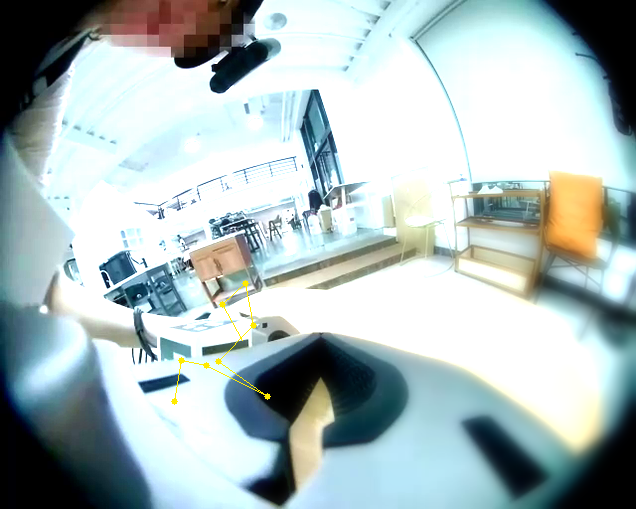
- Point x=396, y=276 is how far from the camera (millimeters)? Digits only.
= 832
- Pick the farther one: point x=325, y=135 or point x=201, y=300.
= point x=325, y=135
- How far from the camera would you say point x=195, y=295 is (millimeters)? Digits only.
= 1036
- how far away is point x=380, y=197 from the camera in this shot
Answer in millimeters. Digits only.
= 1269
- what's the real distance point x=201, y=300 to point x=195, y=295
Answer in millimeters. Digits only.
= 70
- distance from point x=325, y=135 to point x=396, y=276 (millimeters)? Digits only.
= 2522
